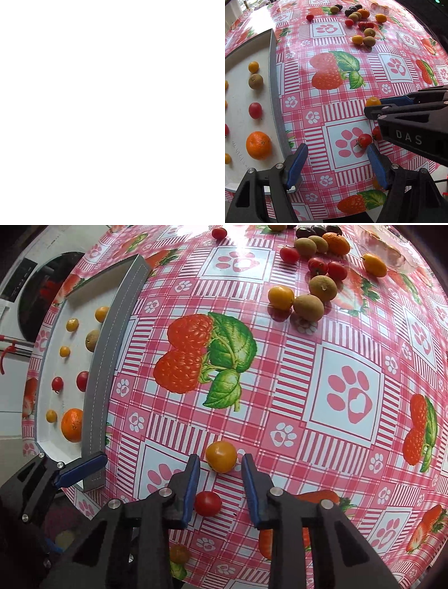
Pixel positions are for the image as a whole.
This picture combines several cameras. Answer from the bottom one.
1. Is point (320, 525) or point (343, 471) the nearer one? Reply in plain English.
Point (320, 525) is closer.
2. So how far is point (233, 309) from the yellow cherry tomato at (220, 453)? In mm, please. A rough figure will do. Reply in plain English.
About 121 millimeters, straight-line.
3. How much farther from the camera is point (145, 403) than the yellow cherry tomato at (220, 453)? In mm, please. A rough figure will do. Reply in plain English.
Around 36 millimeters deeper.
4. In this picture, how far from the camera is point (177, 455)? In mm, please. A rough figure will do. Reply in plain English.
Somewhere near 140 millimeters.
